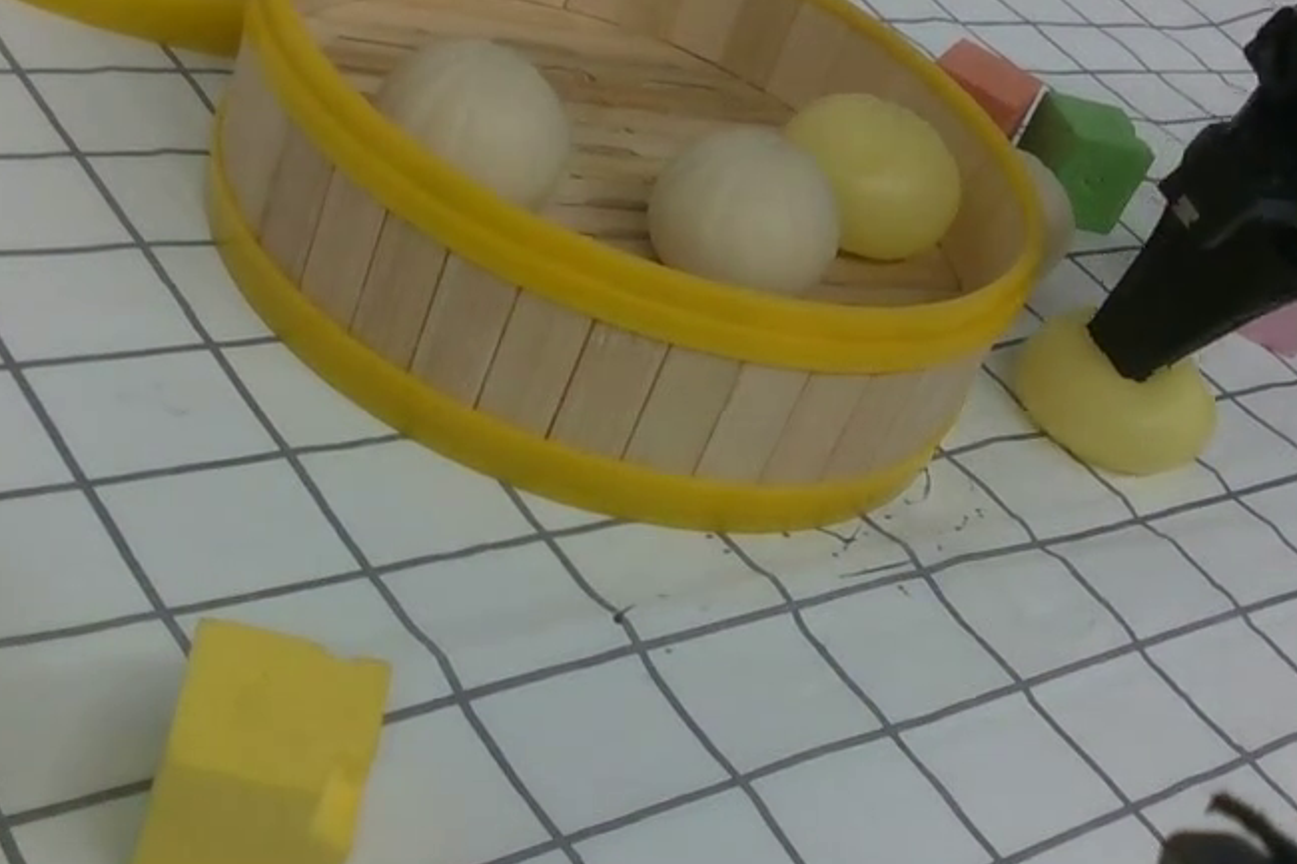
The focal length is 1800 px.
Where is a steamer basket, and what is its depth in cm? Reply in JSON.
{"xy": [625, 300], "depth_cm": 39.3}
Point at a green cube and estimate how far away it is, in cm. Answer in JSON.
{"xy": [1086, 154], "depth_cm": 62.0}
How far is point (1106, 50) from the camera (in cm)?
79.9
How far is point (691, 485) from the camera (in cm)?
42.7
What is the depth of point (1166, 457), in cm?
52.3
